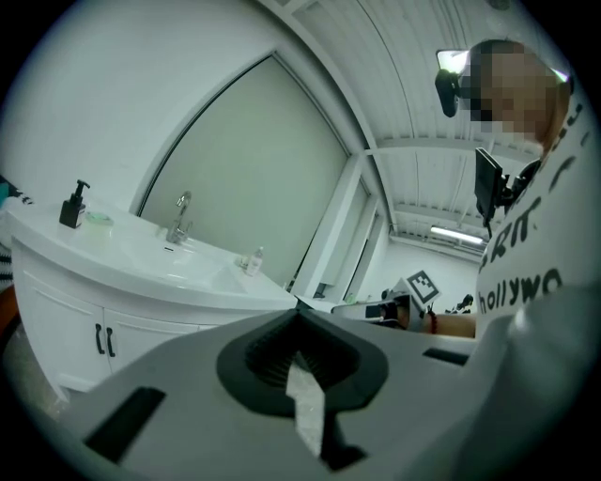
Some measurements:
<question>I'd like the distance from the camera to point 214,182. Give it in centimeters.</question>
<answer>Estimated at 80.5 cm.</answer>
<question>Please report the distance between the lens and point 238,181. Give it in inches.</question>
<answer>It's 36.1 in away.</answer>
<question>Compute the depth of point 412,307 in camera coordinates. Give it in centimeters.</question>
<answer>The camera is 16.5 cm from point 412,307.</answer>
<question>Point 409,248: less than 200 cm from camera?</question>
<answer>no</answer>
